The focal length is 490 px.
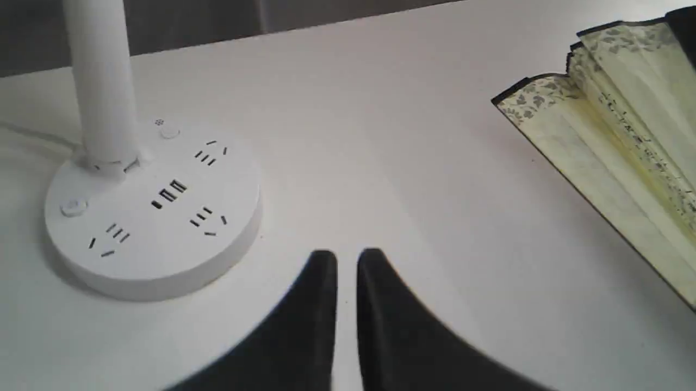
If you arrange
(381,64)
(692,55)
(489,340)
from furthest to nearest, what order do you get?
(381,64) > (489,340) > (692,55)

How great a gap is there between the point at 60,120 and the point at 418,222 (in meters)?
0.317

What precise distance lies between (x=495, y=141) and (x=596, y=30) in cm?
16.8

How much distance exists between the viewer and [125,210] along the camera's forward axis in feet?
1.116

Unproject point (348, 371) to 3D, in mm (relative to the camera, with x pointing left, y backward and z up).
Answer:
(-4, -318, -132)

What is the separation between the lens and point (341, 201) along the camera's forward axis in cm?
40.2

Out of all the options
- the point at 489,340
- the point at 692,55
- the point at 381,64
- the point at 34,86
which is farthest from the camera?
the point at 381,64

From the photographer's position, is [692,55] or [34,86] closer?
[692,55]

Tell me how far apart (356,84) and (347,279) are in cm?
21.5

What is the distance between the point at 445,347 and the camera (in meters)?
0.074

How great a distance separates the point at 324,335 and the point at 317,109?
39.7 centimetres

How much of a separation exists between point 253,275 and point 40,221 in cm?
16.3

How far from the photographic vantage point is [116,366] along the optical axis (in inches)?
12.07

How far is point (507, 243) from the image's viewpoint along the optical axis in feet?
1.285

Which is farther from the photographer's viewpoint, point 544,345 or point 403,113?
point 403,113

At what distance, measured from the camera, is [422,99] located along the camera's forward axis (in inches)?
19.23

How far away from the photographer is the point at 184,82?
1.546 ft

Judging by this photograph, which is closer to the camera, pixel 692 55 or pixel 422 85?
pixel 692 55

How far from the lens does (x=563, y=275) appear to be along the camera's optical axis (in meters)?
0.378

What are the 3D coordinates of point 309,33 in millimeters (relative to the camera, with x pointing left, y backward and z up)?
(36, -539, 147)

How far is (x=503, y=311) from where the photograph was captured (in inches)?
13.99

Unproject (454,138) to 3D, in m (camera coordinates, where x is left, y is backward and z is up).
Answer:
(-0.105, -0.459, 0.027)

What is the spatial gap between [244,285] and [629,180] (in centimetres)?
25.7
